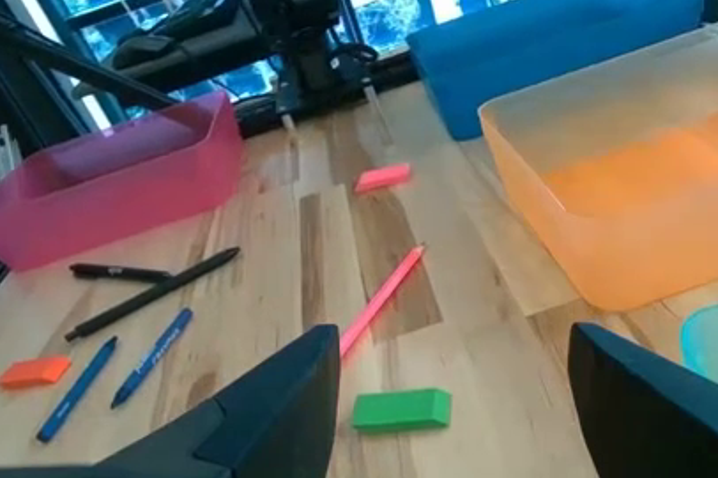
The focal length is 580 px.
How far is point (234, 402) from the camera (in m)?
0.07
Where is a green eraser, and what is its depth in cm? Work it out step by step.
Position in the image: (409, 409)
Edge pixels: (353, 415), (450, 406)
Size in the image = √((450 - 353)² + (415 - 406)²) = 97 px
True size ≈ 5.0 cm
Distance = focal length · true size / size in the image = 580 · 5.0 / 97 = 29.9 cm
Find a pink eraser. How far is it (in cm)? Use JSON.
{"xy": [389, 176], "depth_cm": 51.2}
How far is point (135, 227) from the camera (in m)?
0.56
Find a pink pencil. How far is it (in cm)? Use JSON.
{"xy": [379, 300], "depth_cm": 36.9}
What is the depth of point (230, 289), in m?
0.44
